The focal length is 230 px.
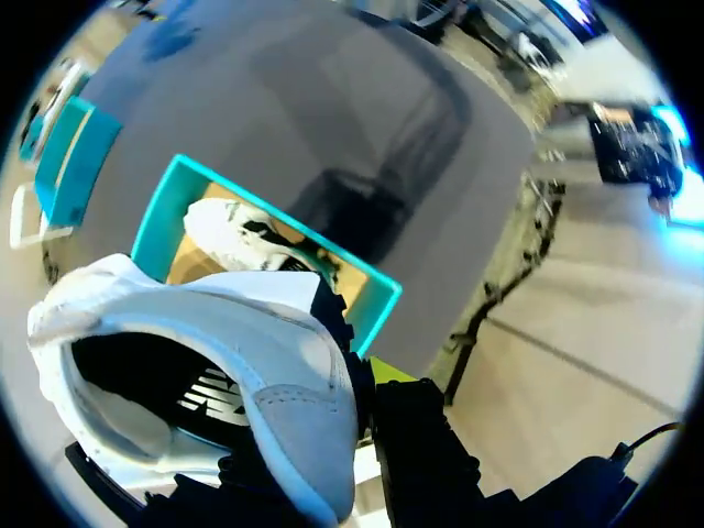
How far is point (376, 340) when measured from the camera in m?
0.456

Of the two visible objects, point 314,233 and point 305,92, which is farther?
point 305,92

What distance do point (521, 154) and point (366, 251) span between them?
54.6cm

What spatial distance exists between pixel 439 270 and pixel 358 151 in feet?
0.951

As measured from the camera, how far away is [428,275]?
18.04 inches

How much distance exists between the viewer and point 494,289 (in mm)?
1287

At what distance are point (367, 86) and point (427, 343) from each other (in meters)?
0.583

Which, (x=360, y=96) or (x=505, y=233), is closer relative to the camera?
(x=360, y=96)

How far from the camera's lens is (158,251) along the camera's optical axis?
0.988 feet

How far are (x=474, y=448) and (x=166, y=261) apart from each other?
163.5 centimetres

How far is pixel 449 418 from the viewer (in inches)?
50.40

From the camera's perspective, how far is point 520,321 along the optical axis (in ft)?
3.343

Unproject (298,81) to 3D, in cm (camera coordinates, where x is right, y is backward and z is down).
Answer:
(-10.8, -36.4, -39.6)

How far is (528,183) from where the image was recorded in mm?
1355

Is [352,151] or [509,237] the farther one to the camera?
[509,237]

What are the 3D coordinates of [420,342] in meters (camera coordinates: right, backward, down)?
(0.154, -0.476, 0.160)

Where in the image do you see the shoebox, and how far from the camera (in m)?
(372, 295), 0.368 m

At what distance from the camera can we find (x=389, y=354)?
1.530 ft
